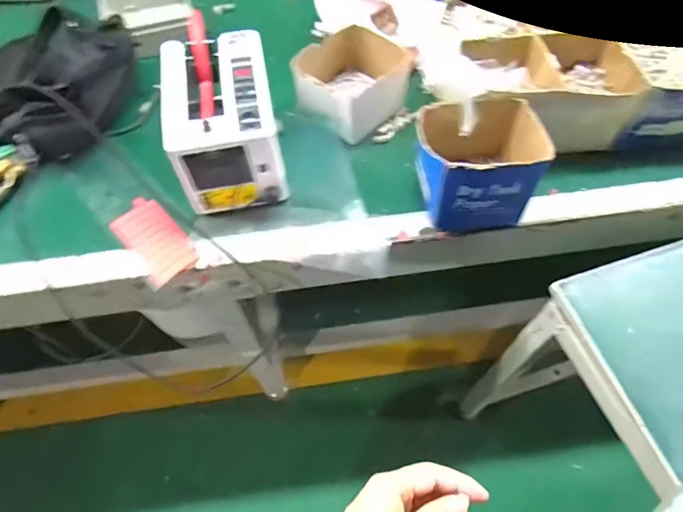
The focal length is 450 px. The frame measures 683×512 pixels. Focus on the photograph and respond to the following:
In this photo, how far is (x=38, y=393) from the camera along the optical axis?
46.68 inches

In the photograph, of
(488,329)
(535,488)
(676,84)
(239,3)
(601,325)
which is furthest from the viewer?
(488,329)

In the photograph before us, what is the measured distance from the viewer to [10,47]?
78.0 cm

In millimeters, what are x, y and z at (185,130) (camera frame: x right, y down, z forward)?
(-196, -158, 561)

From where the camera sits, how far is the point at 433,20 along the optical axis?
2.305 ft

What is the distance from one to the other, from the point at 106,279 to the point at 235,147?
0.836 feet

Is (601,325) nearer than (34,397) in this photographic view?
Yes

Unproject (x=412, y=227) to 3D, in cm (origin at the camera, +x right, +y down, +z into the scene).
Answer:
(9.9, -4.0, 62.7)

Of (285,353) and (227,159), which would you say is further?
(285,353)

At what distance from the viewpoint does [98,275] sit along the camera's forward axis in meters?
0.613

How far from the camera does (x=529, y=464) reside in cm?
112.7

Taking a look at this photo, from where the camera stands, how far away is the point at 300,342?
1.199 meters

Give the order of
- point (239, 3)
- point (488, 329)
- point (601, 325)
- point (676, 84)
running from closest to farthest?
point (601, 325) < point (676, 84) < point (239, 3) < point (488, 329)

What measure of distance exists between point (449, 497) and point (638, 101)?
60.0 centimetres

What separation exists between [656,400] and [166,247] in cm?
64.4

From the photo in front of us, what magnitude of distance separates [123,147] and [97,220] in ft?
0.394

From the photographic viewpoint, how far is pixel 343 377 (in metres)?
1.294

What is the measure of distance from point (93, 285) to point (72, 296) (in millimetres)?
37

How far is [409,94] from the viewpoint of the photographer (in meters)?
0.770

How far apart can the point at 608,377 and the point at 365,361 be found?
2.654ft

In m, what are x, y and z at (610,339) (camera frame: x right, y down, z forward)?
(0.335, 0.104, 0.559)

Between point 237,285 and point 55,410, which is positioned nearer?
point 237,285

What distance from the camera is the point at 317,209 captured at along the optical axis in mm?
670
